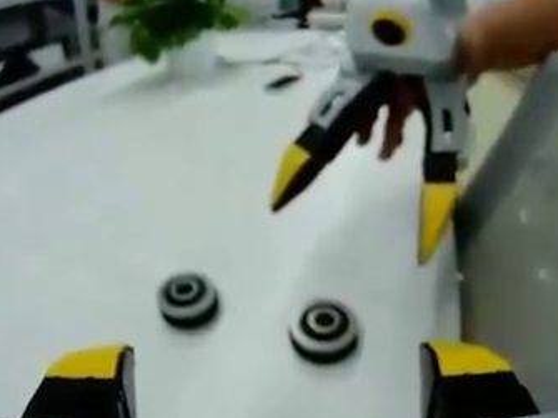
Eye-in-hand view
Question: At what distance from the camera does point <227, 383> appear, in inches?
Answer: approx. 7.7 inches

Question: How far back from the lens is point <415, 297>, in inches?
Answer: approx. 9.6 inches

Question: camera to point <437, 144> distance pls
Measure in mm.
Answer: approx. 211 millimeters

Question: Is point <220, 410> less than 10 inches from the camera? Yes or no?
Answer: yes

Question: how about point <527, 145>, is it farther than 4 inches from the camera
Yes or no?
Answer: yes

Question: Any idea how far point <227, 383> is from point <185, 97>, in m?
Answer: approx. 0.651 meters

